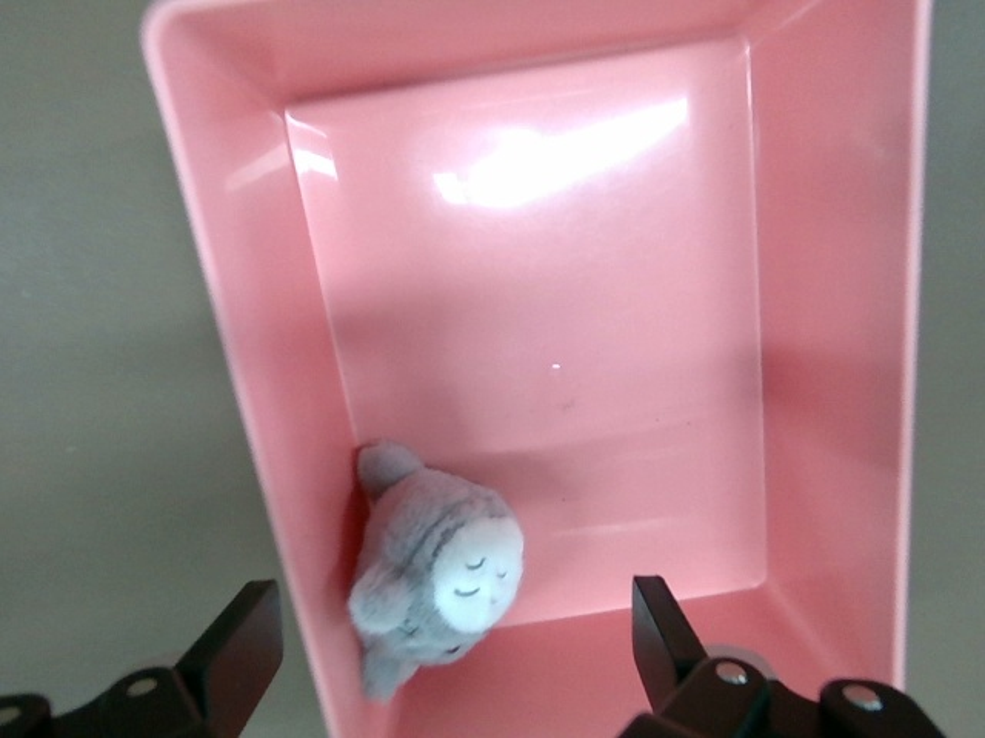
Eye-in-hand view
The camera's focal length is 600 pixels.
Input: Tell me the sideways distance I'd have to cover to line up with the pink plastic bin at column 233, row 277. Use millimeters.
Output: Around 83 millimeters to the left.
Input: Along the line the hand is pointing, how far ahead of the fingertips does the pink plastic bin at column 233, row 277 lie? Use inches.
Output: I'd say 2.4 inches.
